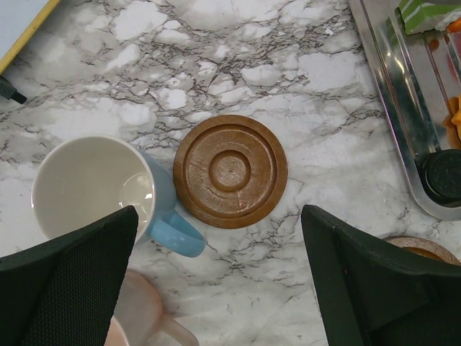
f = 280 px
As viewed by the camera, the gripper fingers sit, relative to the blue cup, on the right.
The horizontal direction the brown saucer @ 231,169 must move in the image to reach the blue cup is left.
